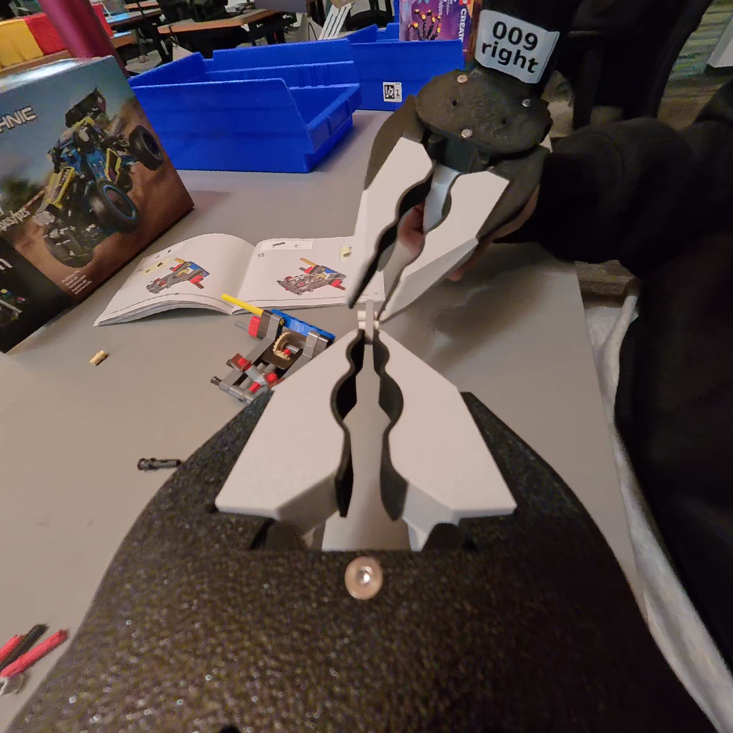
From the partly built model at (273, 357) to the open instruction booklet at (246, 273) it is 13cm.
Seen from the camera, the partly built model at (273, 357) lies at a depth of 22cm.
The camera sees the grey table at (496, 376) at a depth of 21cm.
The open instruction booklet at (246, 273) is at a depth of 30cm.
The additional distance from the camera to the spot at (574, 91), beyond the spot at (172, 334), is 55cm.
Along the camera's viewing axis, the spot at (109, 318) is 27cm out.
The distance from the camera to the spot at (139, 10) minus the distance to the spot at (541, 296) comes out to 279cm.
Looking through the camera, the spot at (554, 60) is about 16cm away.
